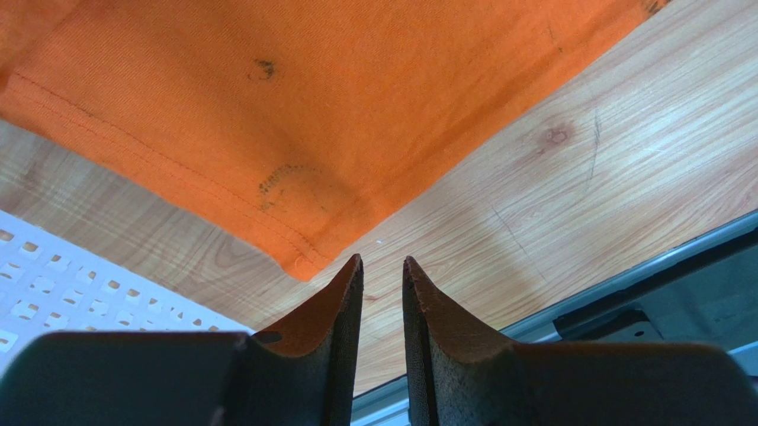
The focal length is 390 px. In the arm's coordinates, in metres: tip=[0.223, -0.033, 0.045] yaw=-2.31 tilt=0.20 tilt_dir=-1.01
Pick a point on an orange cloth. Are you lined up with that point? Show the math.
Orange cloth: pixel (285, 111)
Going straight down, the gripper lands at: (378, 206)
Offset right in the image ~ -0.035 m
Offset up in the image ~ 0.048 m
Image right, in the arm's axes = (cos(yaw), sin(yaw)) = (cos(-2.31), sin(-2.31)) = (-0.674, -0.739)
Image up, in the arm's axes = (-sin(yaw), cos(yaw)) = (0.739, -0.674)
Move = offset right * image right + offset up * image up = -0.035 * (-0.674, -0.739) + 0.048 * (0.739, -0.674) = (0.059, -0.006) m
New position = tip + move = (0.223, -0.033) + (0.059, -0.006) = (0.282, -0.039) m
Distance to move = sqrt(0.059**2 + (-0.006)**2) = 0.059 m
Lined up (within 0.02 m)? 0.059 >= 0.02, so no
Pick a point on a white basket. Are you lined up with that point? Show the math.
White basket: pixel (67, 291)
Going straight down, the gripper lands at: (378, 206)
Offset right in the image ~ -0.129 m
Offset up in the image ~ -0.015 m
Image right, in the arm's axes = (cos(yaw), sin(yaw)) = (cos(-2.31), sin(-2.31)) = (-0.674, -0.739)
Image up, in the arm's axes = (-sin(yaw), cos(yaw)) = (0.739, -0.674)
Move = offset right * image right + offset up * image up = -0.129 * (-0.674, -0.739) + (-0.015) * (0.739, -0.674) = (0.076, 0.105) m
New position = tip + move = (0.223, -0.033) + (0.076, 0.105) = (0.299, 0.072) m
Distance to move = sqrt(0.076**2 + 0.105**2) = 0.130 m
Lined up (within 0.02 m)? 0.130 >= 0.02, so no
